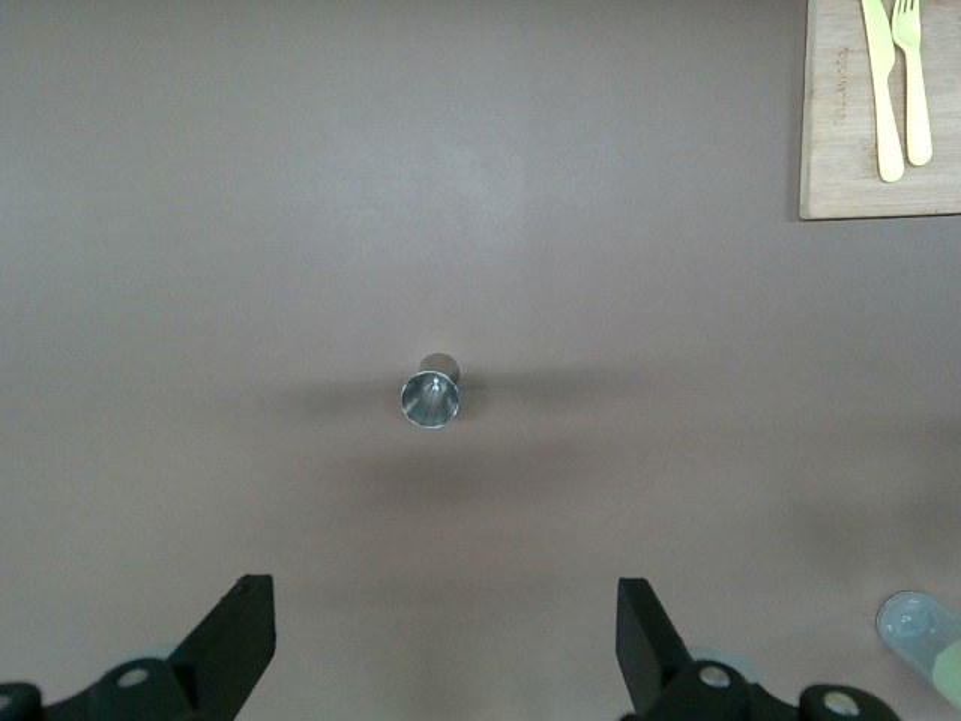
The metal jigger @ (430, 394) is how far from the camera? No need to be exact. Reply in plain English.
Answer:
The distance between the lens and the metal jigger @ (430, 394) is 19 inches.
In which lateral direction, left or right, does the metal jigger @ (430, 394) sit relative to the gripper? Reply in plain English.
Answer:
From the hand's current position, the metal jigger @ (430, 394) is to the left.
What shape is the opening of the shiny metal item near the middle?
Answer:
Its opening is round.
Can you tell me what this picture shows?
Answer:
It shows a plain greyish surface seen from above, with a few objects on it and dark gripper fingers reaching in from the bottom edge.
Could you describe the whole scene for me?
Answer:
A small metal cup sits near the middle of a mostly bare grey surface, with soft shadows around it. A pale yellow knife and fork lie on a light wooden board at the top right, and a clear container with a pale green part is at the lower right. Two black gripper fingers come in from the bottom.
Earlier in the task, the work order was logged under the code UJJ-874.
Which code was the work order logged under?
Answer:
UJJ-874
